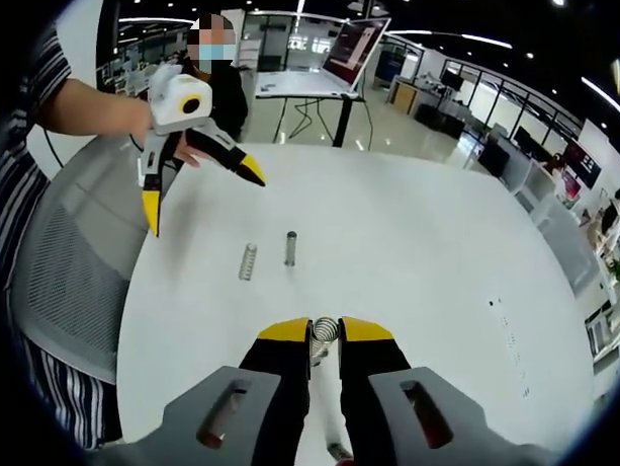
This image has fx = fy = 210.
> Of the surface at x=448, y=134 and the held spring at x=326, y=336, which lies nearer to the camera?
A) the held spring at x=326, y=336
B) the surface at x=448, y=134
A
> Work out how far the surface at x=263, y=113 is from the camera's viewpoint.
A) 2.77 m
B) 1.47 m
A
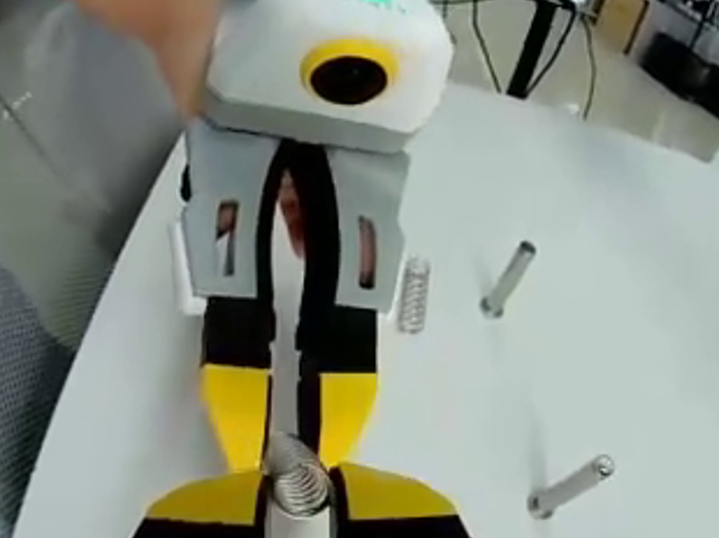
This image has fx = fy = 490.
> Of the surface at x=15, y=226 and the surface at x=490, y=274, which lies nearer to the camera?
A) the surface at x=490, y=274
B) the surface at x=15, y=226
B
> Work out how far the surface at x=439, y=265 is from the camera's viewpoint.
A) 0.08 m
B) 0.16 m
C) 0.71 m
D) 0.34 m
D
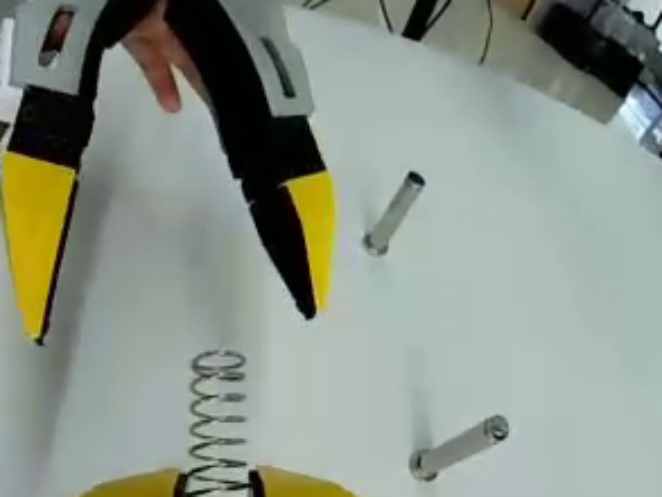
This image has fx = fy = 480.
> Of the surface at x=489, y=459 and the spring at x=222, y=412, which lies nearer to the camera?
A) the spring at x=222, y=412
B) the surface at x=489, y=459
A
> Work out how far the surface at x=561, y=138 is from the camera's viewpoint.
A) 0.19 m
B) 0.32 m
C) 0.55 m
D) 0.11 m
C
